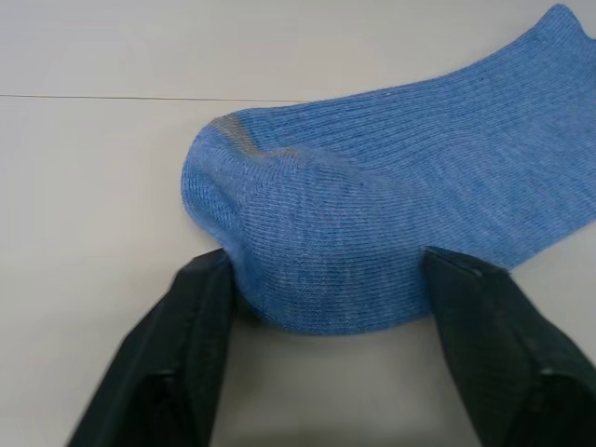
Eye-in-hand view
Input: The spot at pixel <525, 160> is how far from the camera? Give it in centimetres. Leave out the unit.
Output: 11.7
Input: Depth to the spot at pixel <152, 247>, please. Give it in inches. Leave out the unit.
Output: 4.3
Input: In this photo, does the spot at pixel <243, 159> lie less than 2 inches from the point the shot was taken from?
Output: No
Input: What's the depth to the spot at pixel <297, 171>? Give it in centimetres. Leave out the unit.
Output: 9.2
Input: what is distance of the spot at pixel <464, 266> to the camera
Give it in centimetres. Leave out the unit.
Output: 7.5
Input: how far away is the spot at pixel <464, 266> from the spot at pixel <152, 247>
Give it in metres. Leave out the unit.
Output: 0.084
